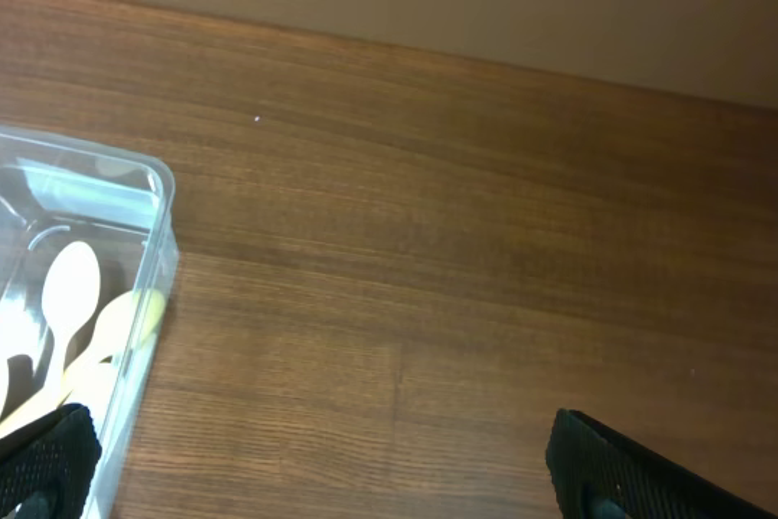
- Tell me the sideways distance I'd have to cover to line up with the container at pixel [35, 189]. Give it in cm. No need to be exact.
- 19 centimetres to the left, more or less.
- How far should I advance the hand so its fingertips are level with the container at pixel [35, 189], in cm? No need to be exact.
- 23 centimetres in the pointing direction.
